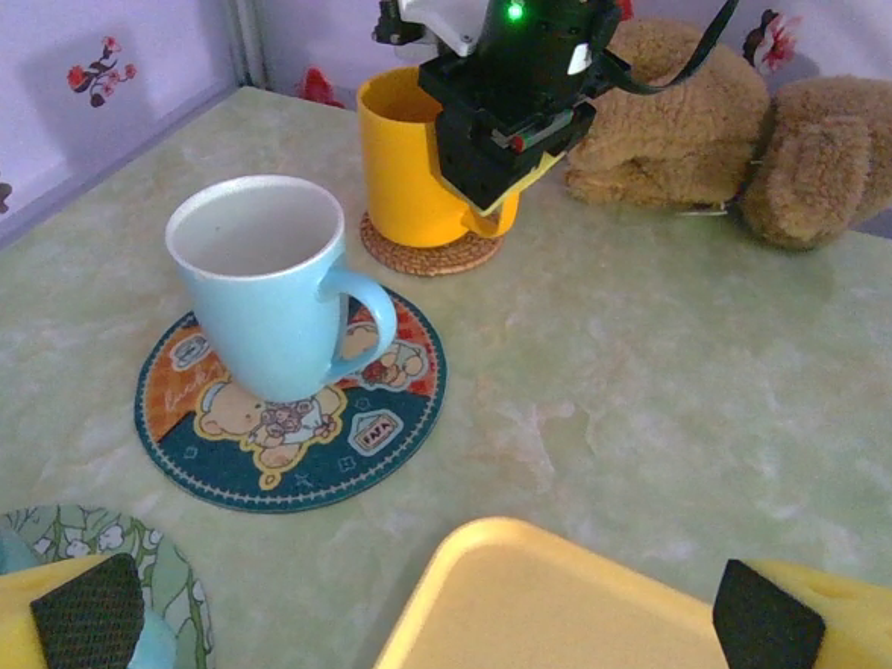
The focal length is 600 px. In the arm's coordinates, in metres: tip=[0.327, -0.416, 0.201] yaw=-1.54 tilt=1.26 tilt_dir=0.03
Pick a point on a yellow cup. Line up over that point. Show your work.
Yellow cup: pixel (407, 190)
Where the gripper would land: below the picture
Gap right in the picture ≈ -0.013 m
Gap up in the picture ≈ 0.289 m
Picture right, in the arm's axes = (cos(yaw), sin(yaw)) = (cos(-1.54), sin(-1.54)) = (0.031, -1.000)
Picture up, in the arm's axes = (-sin(yaw), cos(yaw)) = (1.000, 0.031)
Move = gap right · picture right + gap up · picture up = -0.013 · (0.031, -1.000) + 0.289 · (1.000, 0.031) = (0.289, 0.022) m
Target = tip + move = (0.327, -0.416) + (0.289, 0.022) = (0.616, -0.394) m
Length of the move = √(0.289² + 0.022²) = 0.290 m
Lined up before the move (within 0.02 m)? 0.290 ≥ 0.02, so no
